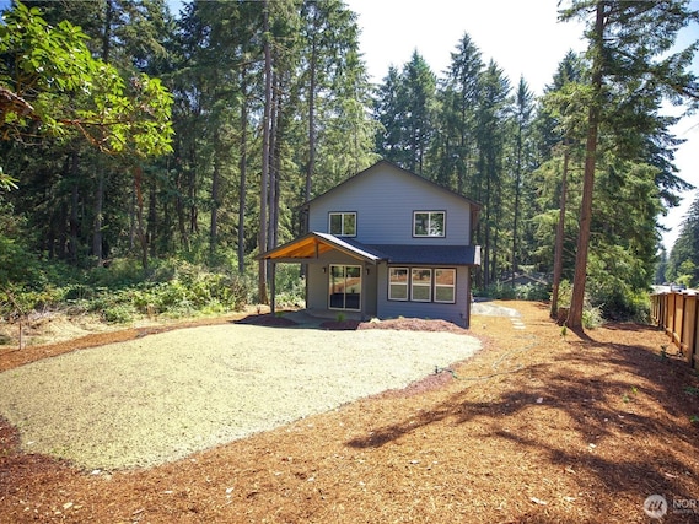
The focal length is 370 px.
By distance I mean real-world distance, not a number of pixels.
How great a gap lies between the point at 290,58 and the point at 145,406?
17159mm

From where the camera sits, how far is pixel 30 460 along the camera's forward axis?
4.44 m

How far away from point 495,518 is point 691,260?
9000cm

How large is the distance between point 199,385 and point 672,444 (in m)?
6.57

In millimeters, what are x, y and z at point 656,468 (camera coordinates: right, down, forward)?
(2636, 1769, 3078)

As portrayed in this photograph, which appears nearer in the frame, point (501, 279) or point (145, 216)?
point (145, 216)

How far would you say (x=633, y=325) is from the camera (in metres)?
14.8

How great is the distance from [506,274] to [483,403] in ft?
119

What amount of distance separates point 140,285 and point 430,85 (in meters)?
29.5

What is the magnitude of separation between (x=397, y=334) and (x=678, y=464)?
818cm

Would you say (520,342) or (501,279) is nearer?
(520,342)

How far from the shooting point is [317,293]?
1695 cm

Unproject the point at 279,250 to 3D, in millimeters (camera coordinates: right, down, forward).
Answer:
(-2691, -432, 14501)

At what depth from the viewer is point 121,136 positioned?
3.47m

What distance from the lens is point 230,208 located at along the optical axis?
28582 millimetres

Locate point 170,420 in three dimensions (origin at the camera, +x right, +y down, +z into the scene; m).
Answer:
(-2.49, 2.21, 5.27)

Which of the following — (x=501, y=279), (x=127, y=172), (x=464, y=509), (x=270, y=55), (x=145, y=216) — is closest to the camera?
(x=464, y=509)

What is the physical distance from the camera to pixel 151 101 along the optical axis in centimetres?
365

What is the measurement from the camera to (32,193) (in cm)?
2076

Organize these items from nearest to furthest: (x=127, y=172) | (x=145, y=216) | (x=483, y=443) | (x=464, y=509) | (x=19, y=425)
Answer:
(x=464, y=509)
(x=483, y=443)
(x=19, y=425)
(x=127, y=172)
(x=145, y=216)

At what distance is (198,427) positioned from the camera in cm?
506

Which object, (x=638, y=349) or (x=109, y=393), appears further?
(x=638, y=349)

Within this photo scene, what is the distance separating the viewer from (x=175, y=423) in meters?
5.16
